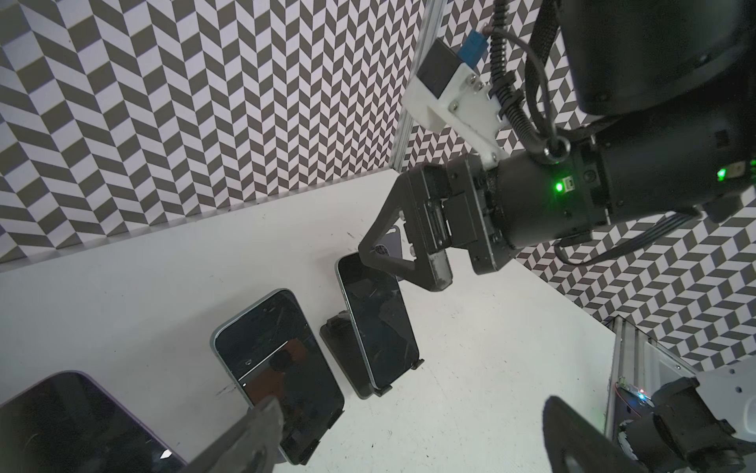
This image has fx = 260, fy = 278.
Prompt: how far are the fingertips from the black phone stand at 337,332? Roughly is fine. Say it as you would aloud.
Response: twelve inches

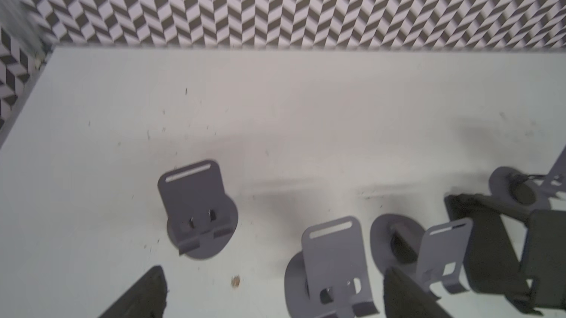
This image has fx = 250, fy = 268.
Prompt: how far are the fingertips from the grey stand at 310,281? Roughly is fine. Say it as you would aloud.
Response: six inches

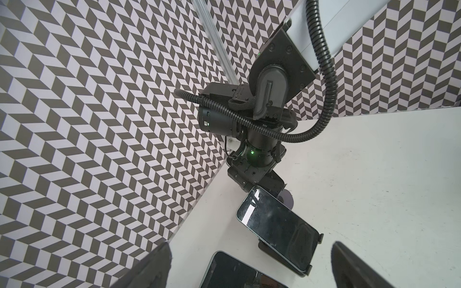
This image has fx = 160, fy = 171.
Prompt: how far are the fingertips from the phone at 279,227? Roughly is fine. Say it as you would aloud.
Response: eight inches

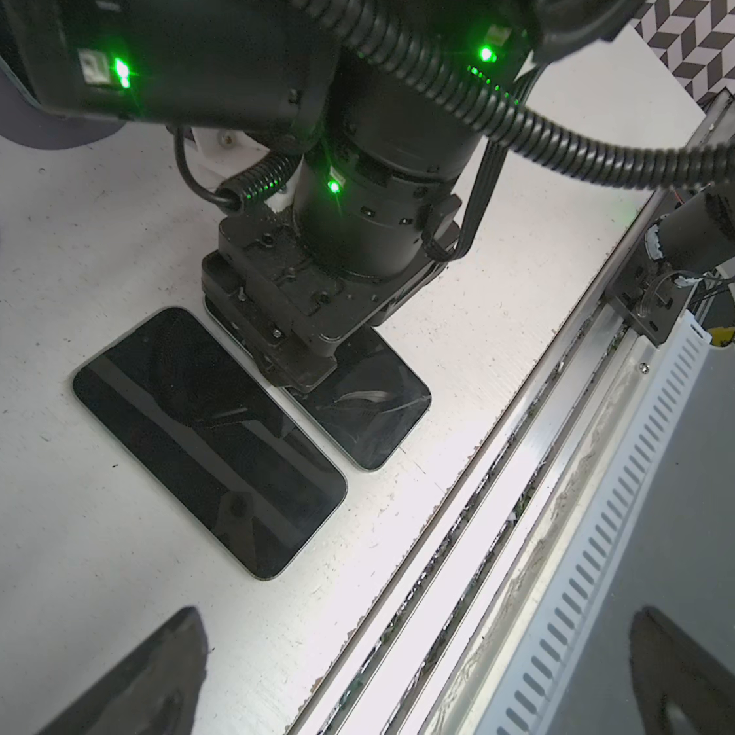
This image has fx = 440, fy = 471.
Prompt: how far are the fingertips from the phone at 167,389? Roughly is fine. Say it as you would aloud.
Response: eight inches

